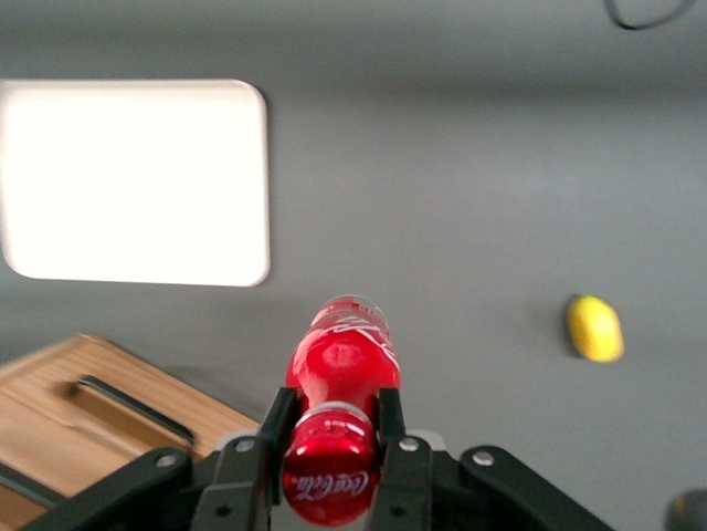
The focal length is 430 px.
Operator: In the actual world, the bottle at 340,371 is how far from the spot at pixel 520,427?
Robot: Approx. 0.538 m
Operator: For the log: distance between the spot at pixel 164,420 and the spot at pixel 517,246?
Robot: Approx. 0.487 m
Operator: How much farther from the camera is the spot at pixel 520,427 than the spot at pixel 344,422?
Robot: Approx. 0.481 m
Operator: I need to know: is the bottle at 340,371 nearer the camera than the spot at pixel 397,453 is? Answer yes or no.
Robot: No
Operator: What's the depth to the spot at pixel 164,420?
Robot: Approx. 0.498 m
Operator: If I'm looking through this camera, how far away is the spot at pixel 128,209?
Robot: Approx. 0.577 m
